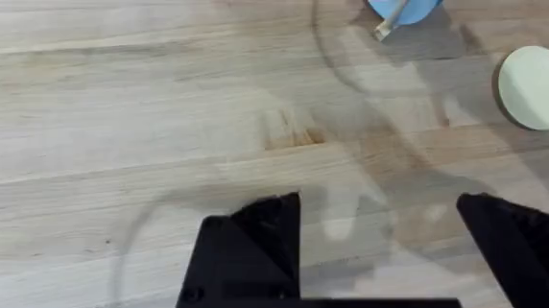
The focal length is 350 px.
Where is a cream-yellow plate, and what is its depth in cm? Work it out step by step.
Position in the image: (537, 84)
Opposite edges: (537, 46), (537, 129)
Span in pixels = 129 − 46 = 83 px
True span ≈ 11.4 cm
Distance from the camera = focal length × true span / span in pixels = 350 × 11.4 / 83 = 48.1 cm
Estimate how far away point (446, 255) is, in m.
0.42
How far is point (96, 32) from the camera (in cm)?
38.6
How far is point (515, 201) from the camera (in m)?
0.45
